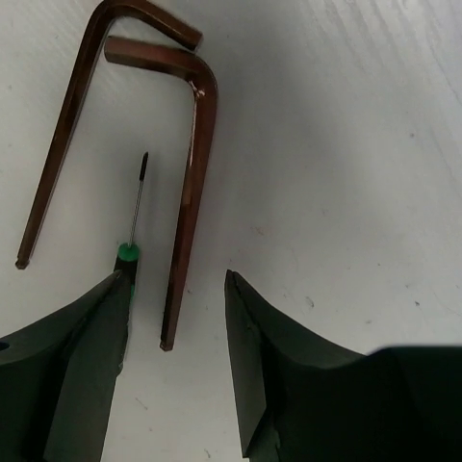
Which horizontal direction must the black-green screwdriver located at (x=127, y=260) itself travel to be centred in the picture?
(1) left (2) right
2
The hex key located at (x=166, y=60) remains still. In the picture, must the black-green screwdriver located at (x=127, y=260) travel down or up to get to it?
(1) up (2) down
1
